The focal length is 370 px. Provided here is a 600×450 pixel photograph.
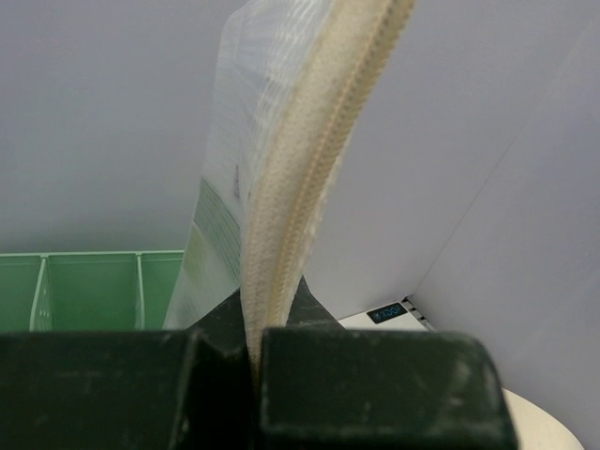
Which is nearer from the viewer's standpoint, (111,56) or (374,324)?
(111,56)

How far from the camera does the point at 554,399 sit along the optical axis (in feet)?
2.232

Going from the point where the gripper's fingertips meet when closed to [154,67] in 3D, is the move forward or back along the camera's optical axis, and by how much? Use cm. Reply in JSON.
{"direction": "forward", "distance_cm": 14.6}

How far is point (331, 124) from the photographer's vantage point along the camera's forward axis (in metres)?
0.065

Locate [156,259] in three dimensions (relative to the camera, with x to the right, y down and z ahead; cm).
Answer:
(-14.0, 3.1, 37.6)

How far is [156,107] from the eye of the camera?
0.315 metres

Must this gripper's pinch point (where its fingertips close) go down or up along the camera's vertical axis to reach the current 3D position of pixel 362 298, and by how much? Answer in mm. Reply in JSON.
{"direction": "down", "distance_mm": 131}

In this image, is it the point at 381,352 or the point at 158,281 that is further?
the point at 158,281

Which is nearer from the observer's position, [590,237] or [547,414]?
[547,414]

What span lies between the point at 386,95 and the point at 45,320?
0.445 meters

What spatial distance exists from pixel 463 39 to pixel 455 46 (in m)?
0.015

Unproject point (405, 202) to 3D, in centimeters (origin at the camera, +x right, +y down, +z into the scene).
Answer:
(19.3, -4.4, 63.1)

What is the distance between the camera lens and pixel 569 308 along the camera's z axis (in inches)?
25.52

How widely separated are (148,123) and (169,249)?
6.06 inches

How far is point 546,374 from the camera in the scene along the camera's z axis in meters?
0.687

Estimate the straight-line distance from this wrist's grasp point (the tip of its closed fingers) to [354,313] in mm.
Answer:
681

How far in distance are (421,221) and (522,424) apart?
1.316 feet

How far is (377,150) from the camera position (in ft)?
1.668

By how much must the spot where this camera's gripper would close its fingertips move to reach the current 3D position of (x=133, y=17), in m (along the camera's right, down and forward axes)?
(-0.112, -0.173, 0.119)

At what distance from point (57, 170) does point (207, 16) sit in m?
0.177

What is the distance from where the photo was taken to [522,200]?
69.2 centimetres

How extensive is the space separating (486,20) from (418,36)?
118 millimetres

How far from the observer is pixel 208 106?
1.113ft

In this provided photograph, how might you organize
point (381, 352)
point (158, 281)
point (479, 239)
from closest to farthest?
point (381, 352)
point (158, 281)
point (479, 239)

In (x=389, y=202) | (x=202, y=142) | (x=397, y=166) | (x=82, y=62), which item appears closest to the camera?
(x=82, y=62)

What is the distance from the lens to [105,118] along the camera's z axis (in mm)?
299

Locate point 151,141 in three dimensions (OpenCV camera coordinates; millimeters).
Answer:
(-128, -79, 331)
